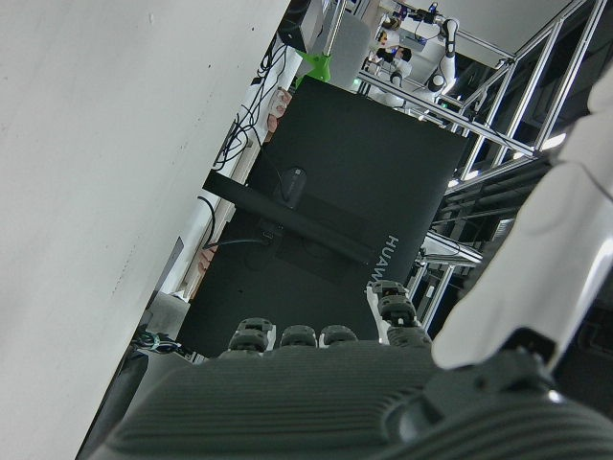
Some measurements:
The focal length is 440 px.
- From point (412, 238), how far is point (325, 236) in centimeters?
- 16.4 centimeters
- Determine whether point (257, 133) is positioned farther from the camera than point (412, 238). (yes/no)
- yes
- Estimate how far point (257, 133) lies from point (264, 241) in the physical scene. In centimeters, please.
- 47.3 centimeters
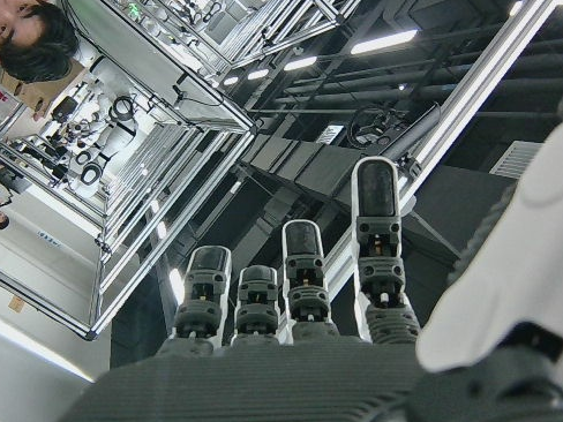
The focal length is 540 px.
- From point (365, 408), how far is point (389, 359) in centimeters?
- 1.6 centimeters
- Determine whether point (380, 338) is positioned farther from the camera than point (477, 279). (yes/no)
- yes
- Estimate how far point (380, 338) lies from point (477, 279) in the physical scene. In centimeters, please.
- 9.0 centimeters
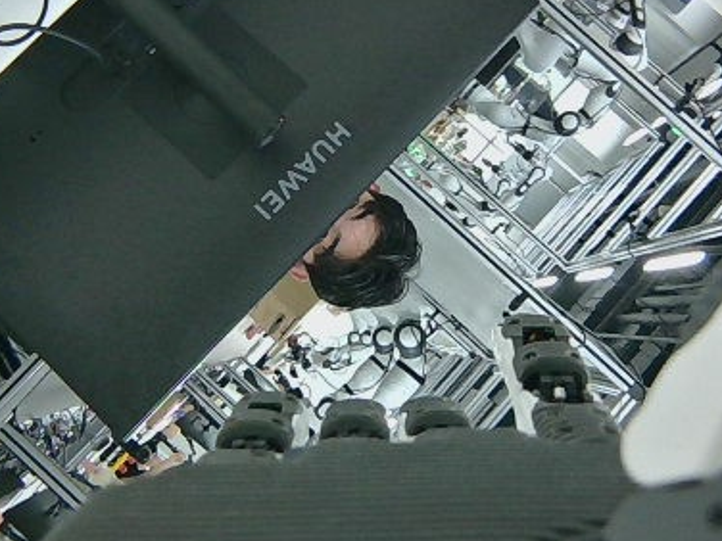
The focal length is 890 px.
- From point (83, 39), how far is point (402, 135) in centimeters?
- 30.3 centimeters
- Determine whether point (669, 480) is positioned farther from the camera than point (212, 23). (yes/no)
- no
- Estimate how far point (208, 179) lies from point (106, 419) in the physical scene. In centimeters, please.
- 21.7 centimeters
